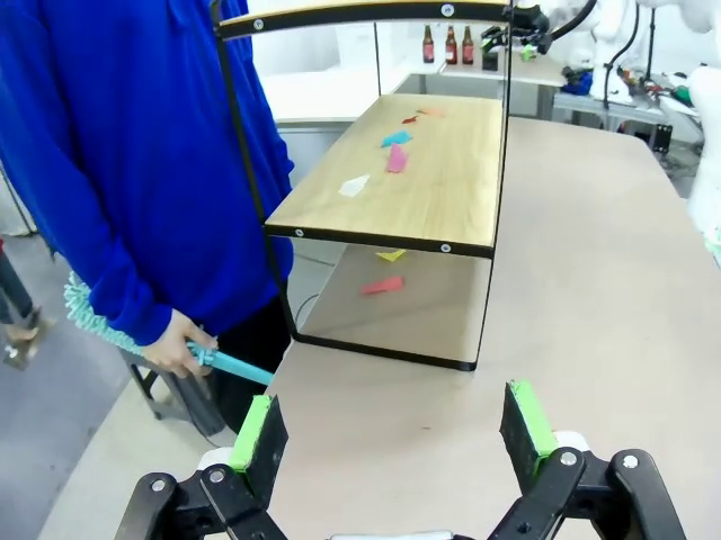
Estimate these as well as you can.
Distance, the point at (165, 276) to the point at (498, 44), in millimetres? No need to be exact.
814
In this picture, how far from the camera is the point at (498, 44), in millimetres? No need to be exact.
773
Say which is nearer to the lens: the point at (28, 127) or the point at (567, 133).
point at (28, 127)
Is the point at (651, 314) nearer the camera than the point at (165, 276), or is it the reverse?
point at (651, 314)
What is the depth value of the point at (123, 35), in millimetres? No need to be exact.
364
Does the point at (116, 456) sit beyond the 900 mm mark from the camera?
yes
How far is the point at (567, 133) away from the point at (28, 127), in millimetres? No need to be exact.
1054
